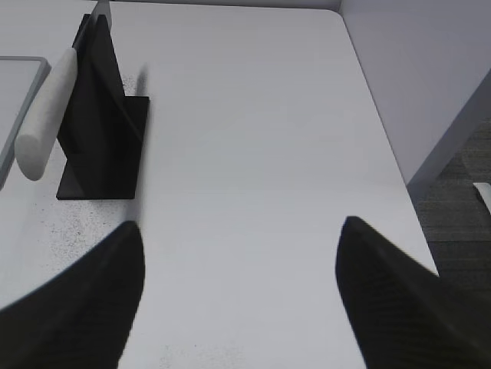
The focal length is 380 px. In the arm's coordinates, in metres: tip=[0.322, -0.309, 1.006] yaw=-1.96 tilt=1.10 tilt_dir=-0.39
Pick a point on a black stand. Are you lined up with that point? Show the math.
Black stand: pixel (101, 134)
Spot straight below the gripper: below the image
Error right in the image ~ -0.136 m
Error up in the image ~ 0.214 m
Image right, in the arm's axes = (cos(yaw), sin(yaw)) = (cos(-1.96), sin(-1.96)) = (-0.379, -0.925)
Image up, in the arm's axes = (-sin(yaw), cos(yaw)) = (0.925, -0.379)
Move = error right * image right + error up * image up = -0.136 * (-0.379, -0.925) + 0.214 * (0.925, -0.379) = (0.249, 0.045) m
Target = tip + move = (0.322, -0.309) + (0.249, 0.045) = (0.571, -0.264) m
Distance to move = sqrt(0.249**2 + 0.045**2) = 0.253 m
Lined up (within 0.02 m)? 0.253 >= 0.02, so no
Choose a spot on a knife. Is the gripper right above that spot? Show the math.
Knife: pixel (38, 132)
Spot straight below the gripper: below the image
Error right in the image ~ -0.134 m
Error up in the image ~ 0.128 m
Image right, in the arm's axes = (cos(yaw), sin(yaw)) = (cos(-1.96), sin(-1.96)) = (-0.379, -0.925)
Image up, in the arm's axes = (-sin(yaw), cos(yaw)) = (0.925, -0.379)
Move = error right * image right + error up * image up = -0.134 * (-0.379, -0.925) + 0.128 * (0.925, -0.379) = (0.169, 0.075) m
Target = tip + move = (0.322, -0.309) + (0.169, 0.075) = (0.491, -0.234) m
Distance to move = sqrt(0.169**2 + 0.075**2) = 0.185 m
Lined up (within 0.02 m)? 0.185 >= 0.02, so no
